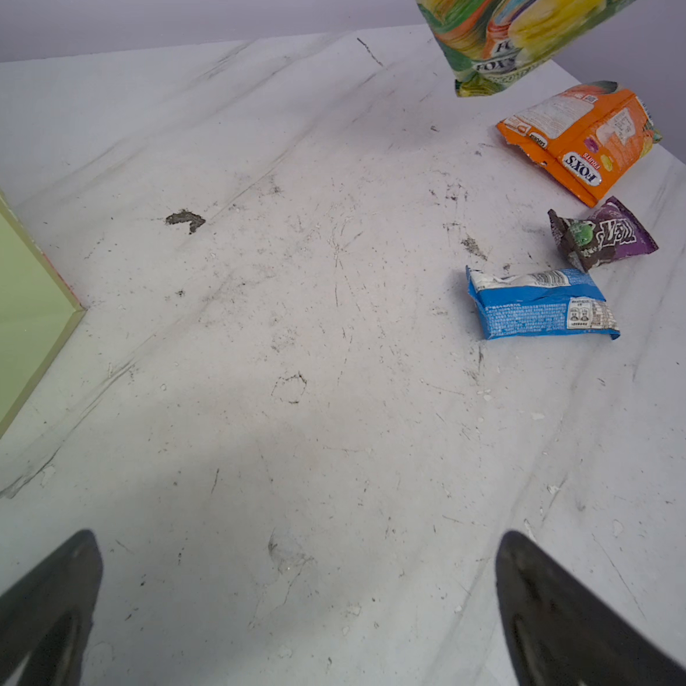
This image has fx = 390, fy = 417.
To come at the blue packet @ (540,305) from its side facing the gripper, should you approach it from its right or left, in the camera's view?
left

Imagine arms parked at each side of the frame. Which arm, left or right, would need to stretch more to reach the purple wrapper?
left

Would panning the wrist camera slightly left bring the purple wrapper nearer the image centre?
no

